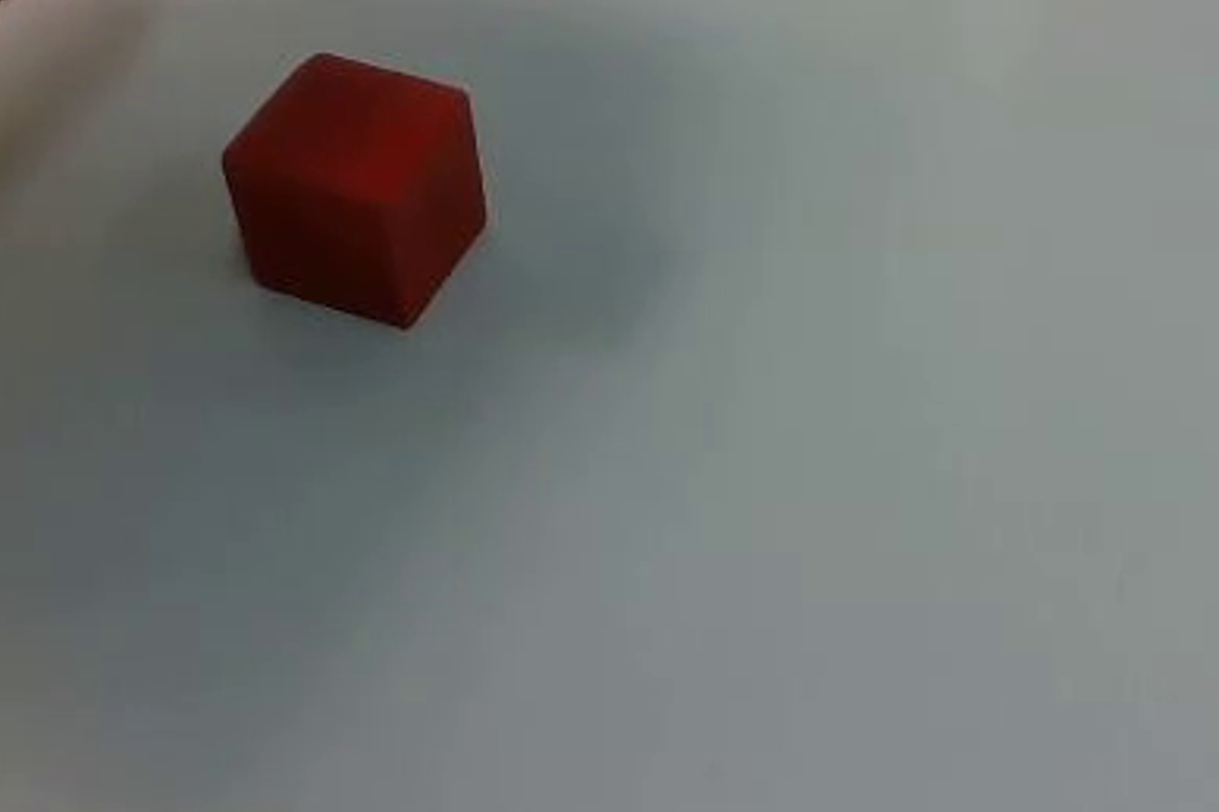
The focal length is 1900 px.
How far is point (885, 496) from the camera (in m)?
0.493
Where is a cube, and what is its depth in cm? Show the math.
Pixel: (352, 174)
Endpoints: (227, 152), (484, 222)
Apparent size = sqrt((484 - 227)^2 + (222 - 152)^2) = 266 px
Real size ≈ 7.6 cm
Distance = focal length * real size / apparent size = 1900 * 7.6 / 266 = 54.3 cm
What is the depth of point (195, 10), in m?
0.626
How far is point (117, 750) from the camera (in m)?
0.438
